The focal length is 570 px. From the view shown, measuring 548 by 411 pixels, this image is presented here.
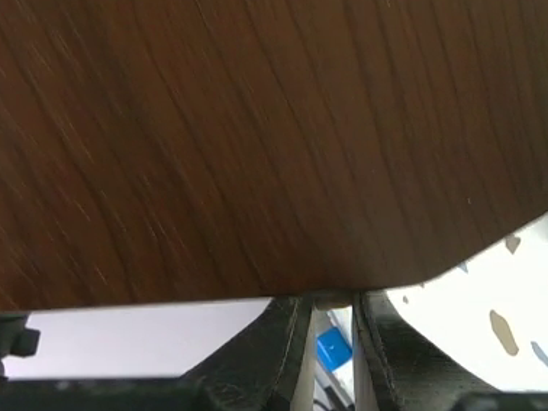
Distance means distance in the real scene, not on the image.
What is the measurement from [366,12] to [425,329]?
0.703 feet

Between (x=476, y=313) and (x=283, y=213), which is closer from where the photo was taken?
(x=283, y=213)

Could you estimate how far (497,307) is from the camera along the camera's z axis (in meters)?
0.189

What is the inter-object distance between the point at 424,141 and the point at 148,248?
5.2cm

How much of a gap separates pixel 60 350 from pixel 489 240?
31.64 inches

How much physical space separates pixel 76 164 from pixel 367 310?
0.056 m

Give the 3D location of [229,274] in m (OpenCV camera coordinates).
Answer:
(-0.007, 0.012, 0.100)

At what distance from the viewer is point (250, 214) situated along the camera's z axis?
0.321 ft

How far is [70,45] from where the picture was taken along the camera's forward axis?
0.273ft

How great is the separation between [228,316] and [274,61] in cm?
81.9

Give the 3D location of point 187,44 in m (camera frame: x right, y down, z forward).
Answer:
(-0.013, -0.024, 0.087)

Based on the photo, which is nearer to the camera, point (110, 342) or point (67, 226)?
point (67, 226)

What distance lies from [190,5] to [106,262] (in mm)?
42

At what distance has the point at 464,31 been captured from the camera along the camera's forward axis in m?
0.099

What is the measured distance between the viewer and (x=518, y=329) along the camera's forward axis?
0.597 feet

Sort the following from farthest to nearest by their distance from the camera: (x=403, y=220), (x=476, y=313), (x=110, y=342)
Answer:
(x=110, y=342) → (x=476, y=313) → (x=403, y=220)

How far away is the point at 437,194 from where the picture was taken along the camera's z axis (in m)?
0.107

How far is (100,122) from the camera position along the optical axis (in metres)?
0.087

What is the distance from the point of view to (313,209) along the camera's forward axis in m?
0.101

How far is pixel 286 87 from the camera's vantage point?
3.66 inches

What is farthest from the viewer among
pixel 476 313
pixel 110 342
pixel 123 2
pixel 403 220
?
pixel 110 342

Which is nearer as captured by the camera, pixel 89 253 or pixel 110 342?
pixel 89 253

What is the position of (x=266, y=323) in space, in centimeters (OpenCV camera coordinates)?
(-0.1, 2.1, 10.2)
